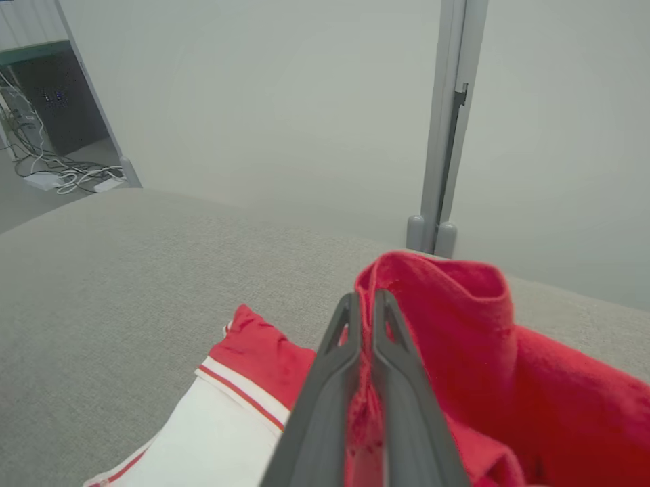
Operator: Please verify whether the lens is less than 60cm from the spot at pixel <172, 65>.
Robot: No.
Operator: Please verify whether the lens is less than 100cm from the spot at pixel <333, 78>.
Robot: Yes.
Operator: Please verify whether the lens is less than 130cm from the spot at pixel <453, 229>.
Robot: Yes.
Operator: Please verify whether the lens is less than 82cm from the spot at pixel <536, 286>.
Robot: Yes.
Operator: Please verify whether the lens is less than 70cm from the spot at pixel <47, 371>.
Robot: Yes.
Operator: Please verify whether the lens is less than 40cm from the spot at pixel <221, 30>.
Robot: No.
